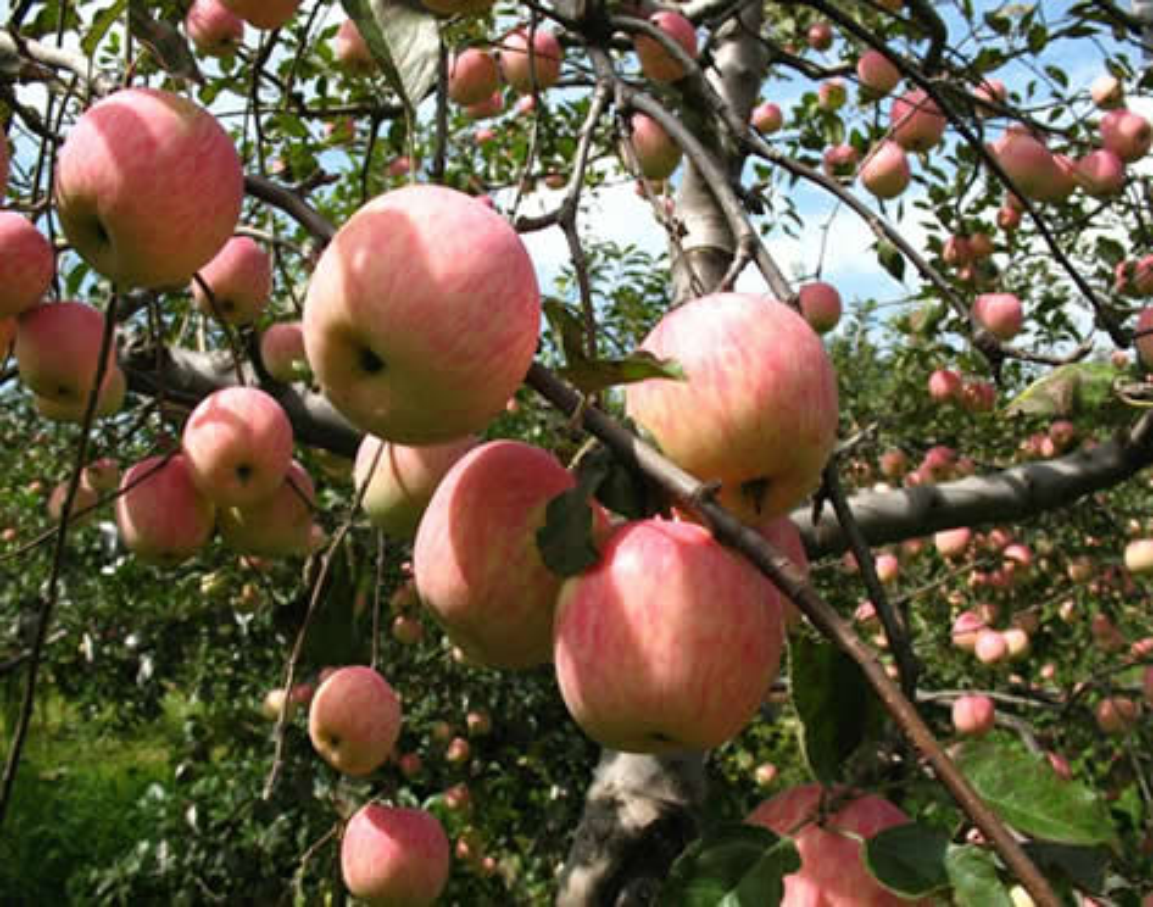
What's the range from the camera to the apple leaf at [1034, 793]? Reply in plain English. The apple leaf at [1034, 793] lies at roughly 0.501 meters from the camera.
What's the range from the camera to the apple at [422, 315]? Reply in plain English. The apple at [422, 315] lies at roughly 0.525 meters from the camera.
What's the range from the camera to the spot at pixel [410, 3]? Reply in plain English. The spot at pixel [410, 3] lies at roughly 0.592 meters from the camera.
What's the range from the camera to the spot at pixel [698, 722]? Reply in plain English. The spot at pixel [698, 722] lies at roughly 0.541 meters from the camera.
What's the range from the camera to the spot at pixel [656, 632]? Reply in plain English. The spot at pixel [656, 632] lies at roughly 0.534 meters from the camera.
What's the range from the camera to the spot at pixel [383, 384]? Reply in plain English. The spot at pixel [383, 384] lies at roughly 0.541 meters from the camera.
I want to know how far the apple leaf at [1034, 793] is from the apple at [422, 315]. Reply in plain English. In the real scene, the apple leaf at [1034, 793] and the apple at [422, 315] are separated by 0.258 meters, point to point.
